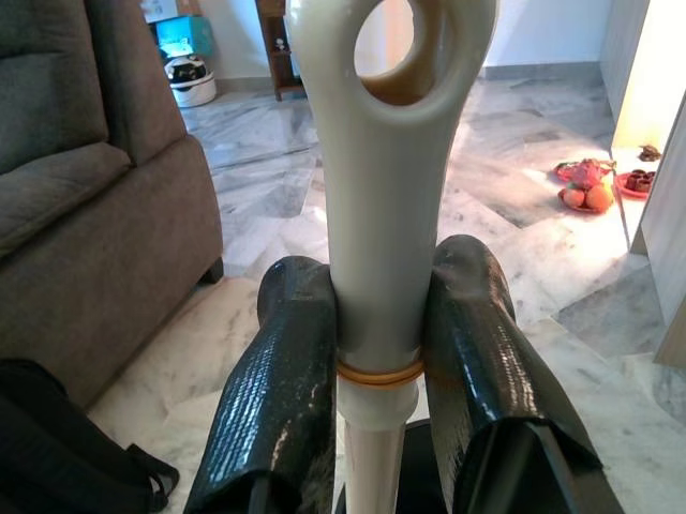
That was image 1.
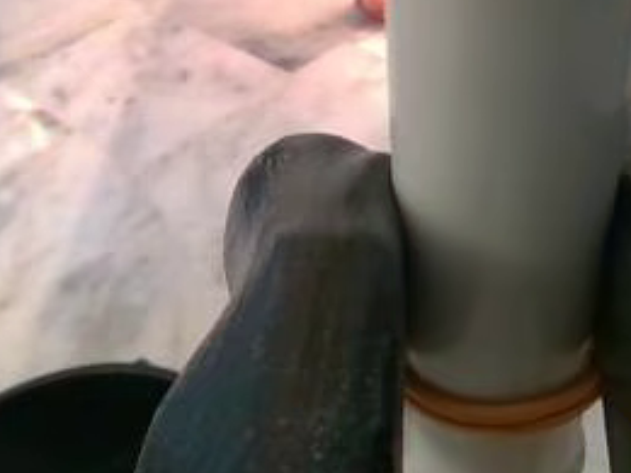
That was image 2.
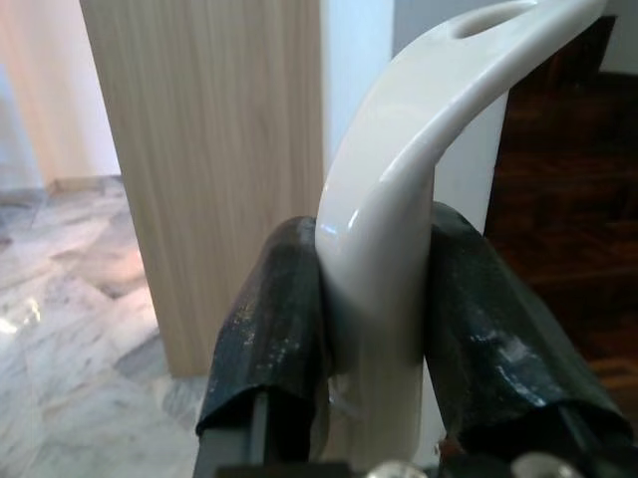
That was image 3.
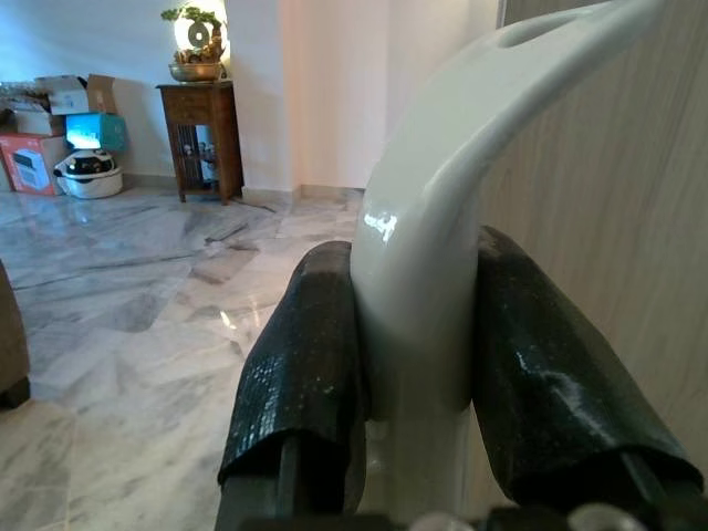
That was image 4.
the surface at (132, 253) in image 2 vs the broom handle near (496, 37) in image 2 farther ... the surface at (132, 253) in image 2
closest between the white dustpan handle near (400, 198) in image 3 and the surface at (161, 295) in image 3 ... the white dustpan handle near (400, 198) in image 3
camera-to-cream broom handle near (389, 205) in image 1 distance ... 7 cm
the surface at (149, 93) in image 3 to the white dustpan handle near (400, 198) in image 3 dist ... 87 cm
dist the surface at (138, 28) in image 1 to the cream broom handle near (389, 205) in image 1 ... 107 cm
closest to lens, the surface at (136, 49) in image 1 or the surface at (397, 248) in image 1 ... the surface at (397, 248) in image 1
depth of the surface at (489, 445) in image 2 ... 10 cm
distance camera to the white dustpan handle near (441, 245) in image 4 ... 6 cm
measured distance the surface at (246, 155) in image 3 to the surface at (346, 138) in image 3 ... 83 cm
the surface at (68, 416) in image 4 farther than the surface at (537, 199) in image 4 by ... 60 cm
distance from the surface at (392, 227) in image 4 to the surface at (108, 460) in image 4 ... 121 cm
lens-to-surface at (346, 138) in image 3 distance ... 7 cm
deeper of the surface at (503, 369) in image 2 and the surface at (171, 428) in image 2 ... the surface at (503, 369) in image 2
